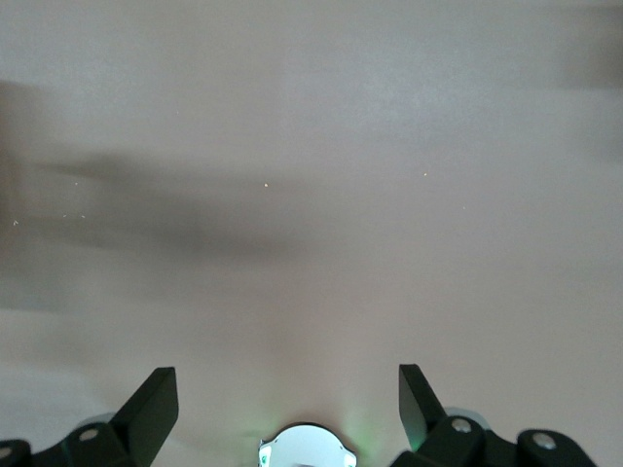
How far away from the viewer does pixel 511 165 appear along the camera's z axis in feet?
1.85

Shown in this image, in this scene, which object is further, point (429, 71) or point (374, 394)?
point (374, 394)

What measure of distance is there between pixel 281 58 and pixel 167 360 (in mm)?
559

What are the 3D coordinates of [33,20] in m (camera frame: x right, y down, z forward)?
(-0.410, -0.313, 0.547)

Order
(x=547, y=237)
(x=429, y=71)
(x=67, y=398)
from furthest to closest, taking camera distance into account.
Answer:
(x=67, y=398) > (x=547, y=237) > (x=429, y=71)

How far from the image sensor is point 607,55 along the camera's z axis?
51.7 cm

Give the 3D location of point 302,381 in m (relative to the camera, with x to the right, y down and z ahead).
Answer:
(-0.022, 0.271, 0.692)

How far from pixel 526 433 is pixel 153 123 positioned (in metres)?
0.61

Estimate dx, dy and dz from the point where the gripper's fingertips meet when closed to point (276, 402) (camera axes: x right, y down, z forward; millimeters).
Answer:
(-59, 256, 544)

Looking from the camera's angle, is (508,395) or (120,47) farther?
(508,395)

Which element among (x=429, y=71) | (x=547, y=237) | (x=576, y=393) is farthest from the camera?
(x=576, y=393)

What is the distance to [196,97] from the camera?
22.22 inches

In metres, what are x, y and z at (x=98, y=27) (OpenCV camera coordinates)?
(-0.314, -0.303, 0.545)

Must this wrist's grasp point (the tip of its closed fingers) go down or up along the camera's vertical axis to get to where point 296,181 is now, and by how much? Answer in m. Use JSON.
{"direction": "up", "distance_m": 0.144}

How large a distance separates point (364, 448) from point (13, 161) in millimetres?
803

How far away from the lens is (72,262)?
0.65 meters

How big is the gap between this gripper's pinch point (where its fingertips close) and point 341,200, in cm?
44.9

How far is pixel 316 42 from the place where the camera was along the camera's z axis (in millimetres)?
534

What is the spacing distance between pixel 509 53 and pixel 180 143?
49.9 cm

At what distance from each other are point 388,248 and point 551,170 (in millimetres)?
269

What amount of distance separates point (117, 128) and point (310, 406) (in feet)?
1.92

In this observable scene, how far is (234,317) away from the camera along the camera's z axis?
2.177ft

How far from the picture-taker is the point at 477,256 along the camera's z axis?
1.988 ft

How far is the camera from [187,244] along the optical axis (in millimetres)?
631

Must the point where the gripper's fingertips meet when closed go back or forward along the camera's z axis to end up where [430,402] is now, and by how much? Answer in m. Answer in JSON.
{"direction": "back", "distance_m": 0.046}

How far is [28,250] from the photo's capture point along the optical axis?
65.1 cm

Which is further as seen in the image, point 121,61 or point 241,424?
point 241,424
